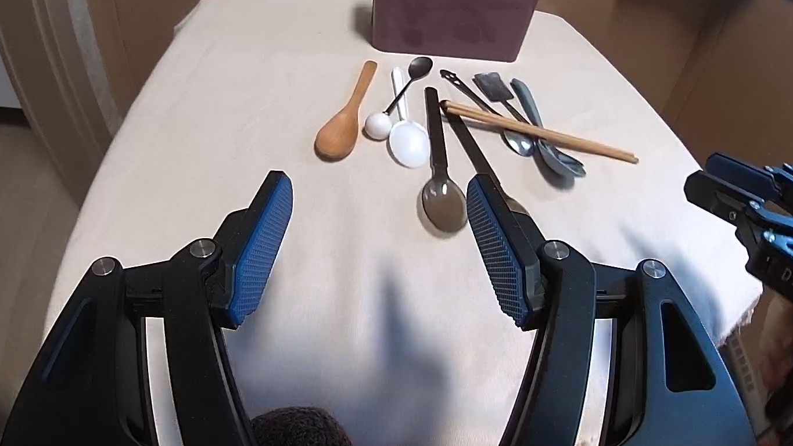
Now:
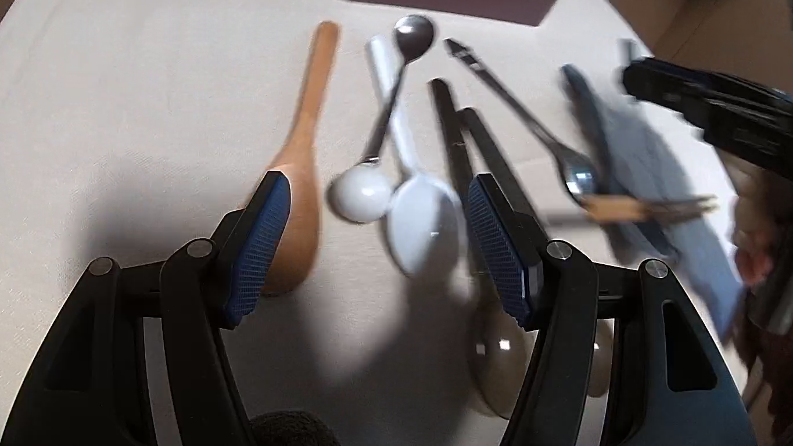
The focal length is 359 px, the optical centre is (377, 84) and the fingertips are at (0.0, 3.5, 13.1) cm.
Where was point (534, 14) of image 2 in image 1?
[507, 55]
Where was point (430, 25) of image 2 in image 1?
[430, 62]
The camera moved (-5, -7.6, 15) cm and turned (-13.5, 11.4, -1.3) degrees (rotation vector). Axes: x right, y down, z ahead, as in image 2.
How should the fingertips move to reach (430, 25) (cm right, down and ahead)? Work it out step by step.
In image 1: (430, 62)
Lens distortion: small
Corrected for the turn = (430, 62) rotated by (13.5, -11.4, 1.3) degrees = (360, -25)
Parallax in x = 360 - 430 = -70 px
Pixels from centre = 360 - 377 = -17 px
Depth = (focal length × move right - pixels from centre × move ahead) / parallax = (359 × (-5) - (-17) × 15) / (-70) = (-1795 - (-255)) / (-70) = -1540 / (-70) = 22.0 cm
Right of the camera = (x - centre x) × depth / focal length = (430 - 377) × 22.0 / 359 = 3.2 cm
Down from the camera = (y - centre y) × depth / focal length = (25 - 84) × 22.0 / 359 = -3.6 cm
Offset = (right, down, depth) - fingertips = (3.2, -3.6, 22.0) - (0.0, 3.5, 13.1) = (3.2, -7.1, 8.9) cm
Between the fingers? no
